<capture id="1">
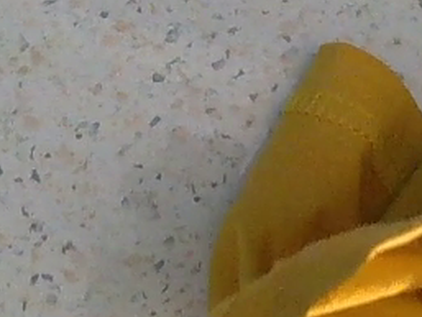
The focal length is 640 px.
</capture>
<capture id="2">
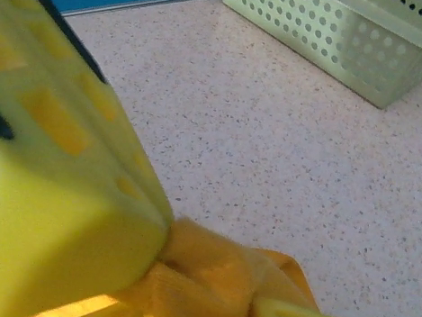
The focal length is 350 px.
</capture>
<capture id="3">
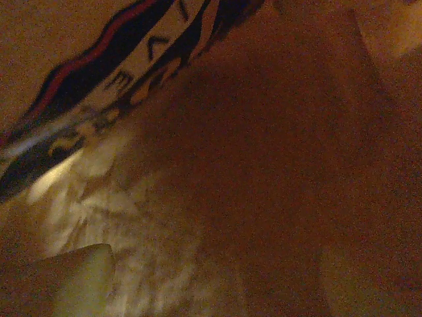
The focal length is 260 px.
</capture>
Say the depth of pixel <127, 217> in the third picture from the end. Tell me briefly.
Maybe 168 mm.

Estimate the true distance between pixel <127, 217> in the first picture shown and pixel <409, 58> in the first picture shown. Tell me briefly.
approx 87 mm

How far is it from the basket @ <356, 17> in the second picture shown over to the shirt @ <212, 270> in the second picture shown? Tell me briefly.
That's roughly 357 mm.

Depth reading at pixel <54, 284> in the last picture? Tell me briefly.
The depth is 65 mm.

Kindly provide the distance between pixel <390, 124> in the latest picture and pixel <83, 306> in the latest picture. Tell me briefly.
It's about 165 mm.

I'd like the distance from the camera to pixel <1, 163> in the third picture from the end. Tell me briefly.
About 168 mm.

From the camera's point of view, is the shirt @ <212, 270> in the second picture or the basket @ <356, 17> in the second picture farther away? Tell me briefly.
The basket, I'd say.

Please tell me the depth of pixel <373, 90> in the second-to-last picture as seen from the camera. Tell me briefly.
Its depth is about 390 mm.

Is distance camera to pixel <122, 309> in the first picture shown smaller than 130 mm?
Nope

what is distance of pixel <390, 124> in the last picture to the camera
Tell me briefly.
It's roughly 143 mm from the lens.

